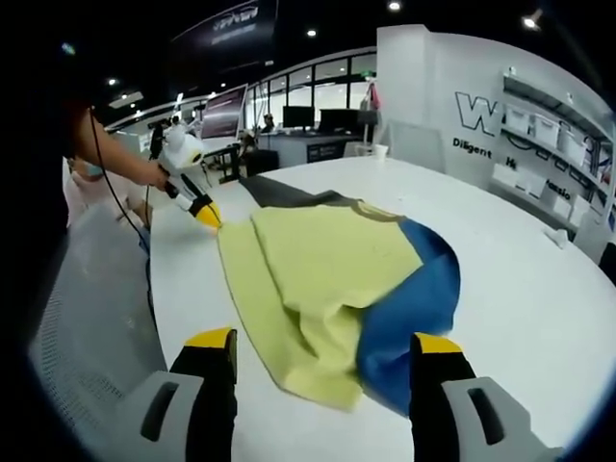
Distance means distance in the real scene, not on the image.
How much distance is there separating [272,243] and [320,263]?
3.59 inches

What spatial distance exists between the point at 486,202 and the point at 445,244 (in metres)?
0.537

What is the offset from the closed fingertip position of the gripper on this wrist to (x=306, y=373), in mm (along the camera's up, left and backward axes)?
(-65, 23, -29)

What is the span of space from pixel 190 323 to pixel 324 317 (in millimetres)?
164

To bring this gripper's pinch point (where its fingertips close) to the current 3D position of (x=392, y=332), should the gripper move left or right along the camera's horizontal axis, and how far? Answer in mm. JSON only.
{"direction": "right", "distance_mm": 61}

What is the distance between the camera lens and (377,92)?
2130 millimetres

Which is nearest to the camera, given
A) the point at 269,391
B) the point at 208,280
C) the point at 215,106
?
the point at 269,391

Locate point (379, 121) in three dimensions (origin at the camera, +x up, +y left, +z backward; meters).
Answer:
(1.611, -0.815, -2.320)

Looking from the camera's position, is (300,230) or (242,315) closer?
(242,315)

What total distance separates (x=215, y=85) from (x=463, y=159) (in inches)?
262.83

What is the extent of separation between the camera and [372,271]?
27.7cm

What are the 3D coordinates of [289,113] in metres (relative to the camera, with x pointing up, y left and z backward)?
(1.865, 0.436, -2.519)

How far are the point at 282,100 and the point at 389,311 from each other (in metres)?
5.816

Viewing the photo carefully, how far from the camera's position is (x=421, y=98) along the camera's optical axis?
1.835m

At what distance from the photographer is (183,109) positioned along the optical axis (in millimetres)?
4254

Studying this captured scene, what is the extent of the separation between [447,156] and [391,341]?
268.8 cm

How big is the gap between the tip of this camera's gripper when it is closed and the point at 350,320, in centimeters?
9.0

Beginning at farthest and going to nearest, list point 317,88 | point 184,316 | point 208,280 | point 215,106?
point 317,88
point 215,106
point 208,280
point 184,316

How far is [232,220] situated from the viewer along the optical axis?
1.335ft

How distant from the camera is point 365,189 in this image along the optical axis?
57.4 centimetres

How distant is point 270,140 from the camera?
97.24 inches

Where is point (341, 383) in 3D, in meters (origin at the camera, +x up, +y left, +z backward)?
(-0.128, -0.020, -0.150)

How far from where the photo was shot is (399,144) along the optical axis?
1099 millimetres

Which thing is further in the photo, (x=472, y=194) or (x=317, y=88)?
(x=317, y=88)

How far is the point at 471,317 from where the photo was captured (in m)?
0.201

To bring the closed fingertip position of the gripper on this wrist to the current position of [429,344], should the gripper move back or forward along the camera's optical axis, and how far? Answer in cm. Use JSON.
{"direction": "back", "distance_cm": 4.9}
